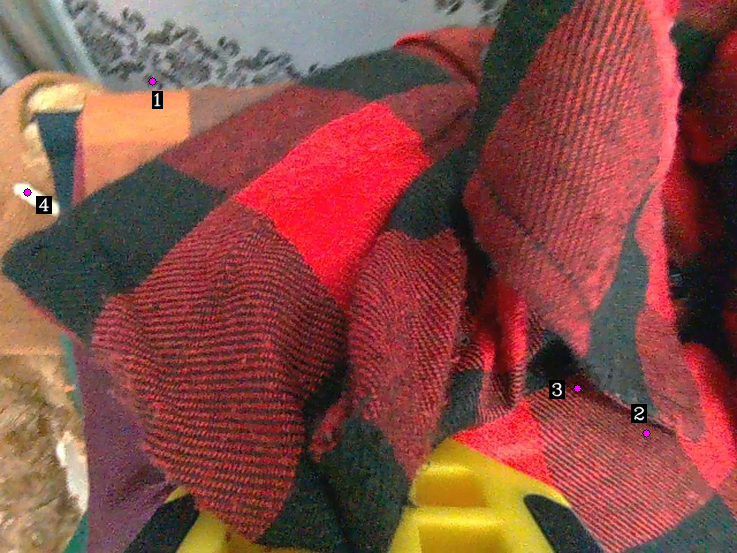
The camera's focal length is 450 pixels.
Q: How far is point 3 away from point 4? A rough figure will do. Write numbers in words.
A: Twenty-eight centimetres.
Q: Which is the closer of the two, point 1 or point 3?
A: Point 3.
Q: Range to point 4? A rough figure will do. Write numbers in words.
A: Twenty-four centimetres.
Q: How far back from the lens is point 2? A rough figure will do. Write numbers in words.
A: Seven centimetres.
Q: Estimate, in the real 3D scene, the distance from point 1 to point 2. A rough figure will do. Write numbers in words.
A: Thirty-seven centimetres.
